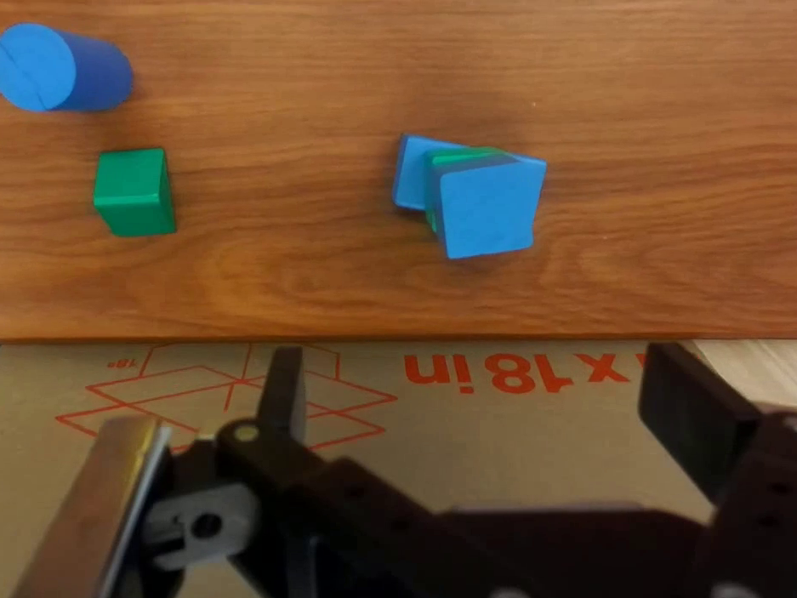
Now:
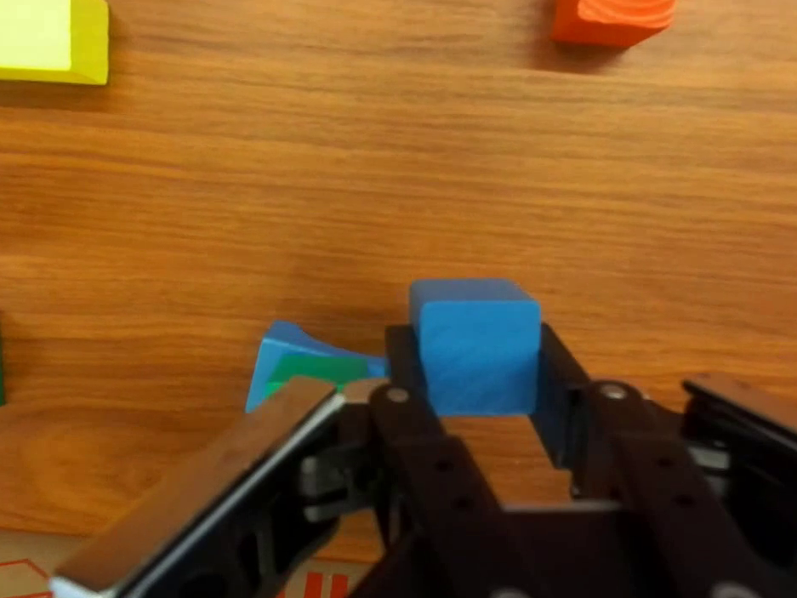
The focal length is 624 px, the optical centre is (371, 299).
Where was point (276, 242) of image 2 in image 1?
[399, 65]
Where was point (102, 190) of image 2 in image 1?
[246, 30]
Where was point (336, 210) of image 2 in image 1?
[449, 30]
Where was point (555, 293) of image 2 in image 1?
[636, 87]
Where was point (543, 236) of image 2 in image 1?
[625, 37]
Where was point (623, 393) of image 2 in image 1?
on the gripper
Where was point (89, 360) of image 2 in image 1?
[245, 185]
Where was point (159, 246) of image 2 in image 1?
[299, 77]
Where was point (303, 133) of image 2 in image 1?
out of view
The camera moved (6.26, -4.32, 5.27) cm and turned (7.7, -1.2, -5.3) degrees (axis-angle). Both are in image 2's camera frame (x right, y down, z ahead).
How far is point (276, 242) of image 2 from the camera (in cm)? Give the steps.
Match in image 1: (399, 65)
Lens distortion: small
With the camera's turn undone = (399, 65) rotated by (-7.7, 1.2, 5.3) degrees = (428, 160)
Disparity in x = 428 - 276 = 152 px
Pixels from centre = 428 - 371 = 57 px
Depth = (focal length * move right - pixels from centre * move ahead) / disparity = (624 * 6.26 - 57 * 5.27) / 152 = (3906.24 - 300.39) / 152 = 3605.85 / 152 = 23.7 cm
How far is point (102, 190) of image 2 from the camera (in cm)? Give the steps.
Match in image 1: (246, 30)
Lens distortion: small
With the camera's turn undone = (246, 30) rotated by (-7.7, 1.2, 5.3) degrees = (285, 116)
Disparity in x = 285 - 102 = 183 px
Pixels from centre = 285 - 371 = -86 px
Depth = (focal length * move right - pixels from centre * move ahead) / disparity = (624 * 6.26 - (-86) * 5.27) / 183 = (3906.24 - (-453.22)) / 183 = 4359.46 / 183 = 23.8 cm
